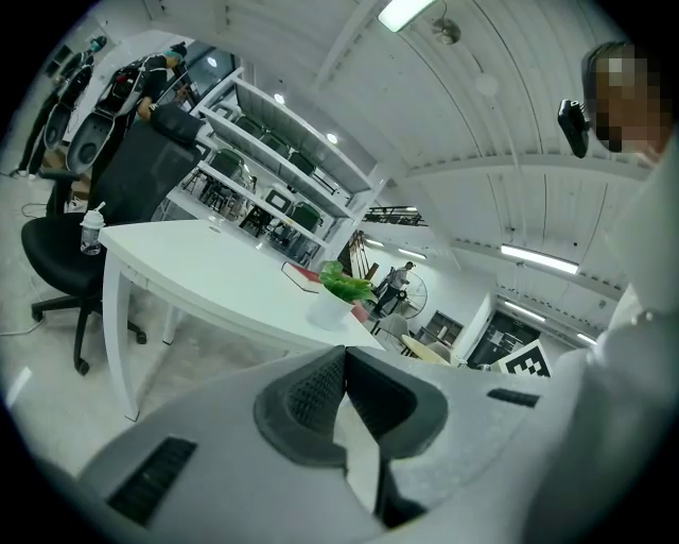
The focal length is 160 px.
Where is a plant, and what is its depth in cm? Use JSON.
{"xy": [343, 284], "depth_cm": 40.6}
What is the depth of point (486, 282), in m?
3.275
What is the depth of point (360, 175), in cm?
152.8
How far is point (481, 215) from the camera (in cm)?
209.0
